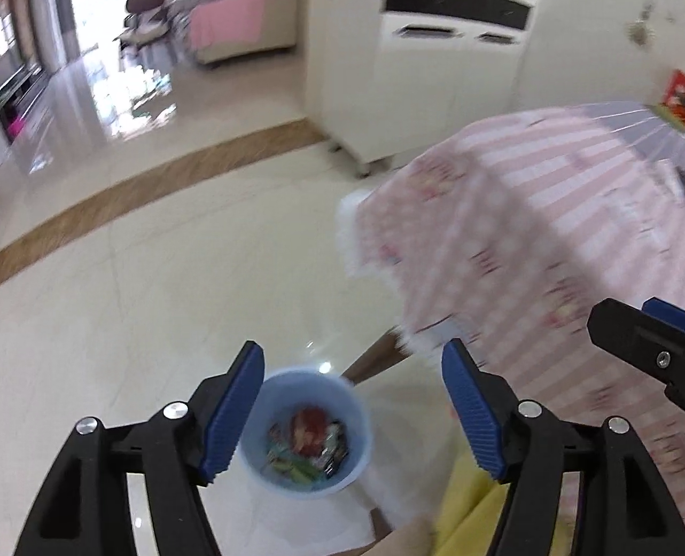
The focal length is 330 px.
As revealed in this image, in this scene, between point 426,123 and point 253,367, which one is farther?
point 426,123

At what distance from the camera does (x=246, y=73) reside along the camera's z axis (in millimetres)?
1980

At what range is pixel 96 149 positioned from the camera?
4.596ft

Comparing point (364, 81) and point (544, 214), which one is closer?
point (544, 214)

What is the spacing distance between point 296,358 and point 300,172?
787 millimetres

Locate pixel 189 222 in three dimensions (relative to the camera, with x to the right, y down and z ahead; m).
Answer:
(-0.559, -0.196, 1.104)

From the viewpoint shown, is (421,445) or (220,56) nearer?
(421,445)

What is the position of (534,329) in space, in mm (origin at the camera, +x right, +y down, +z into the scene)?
(142, 40, 214)

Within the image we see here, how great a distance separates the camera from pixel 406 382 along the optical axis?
2.742 feet

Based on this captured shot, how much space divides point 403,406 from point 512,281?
666mm

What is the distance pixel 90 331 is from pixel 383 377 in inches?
36.03

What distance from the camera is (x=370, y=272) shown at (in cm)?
42.4

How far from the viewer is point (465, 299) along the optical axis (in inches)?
10.82

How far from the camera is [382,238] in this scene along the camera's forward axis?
365 millimetres

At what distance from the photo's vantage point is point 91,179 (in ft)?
4.063

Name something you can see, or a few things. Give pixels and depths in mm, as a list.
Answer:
- light blue bin (304, 434): 697 mm
- glossy floor (138, 279): 944 mm

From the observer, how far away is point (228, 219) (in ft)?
3.684

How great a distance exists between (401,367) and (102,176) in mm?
1578
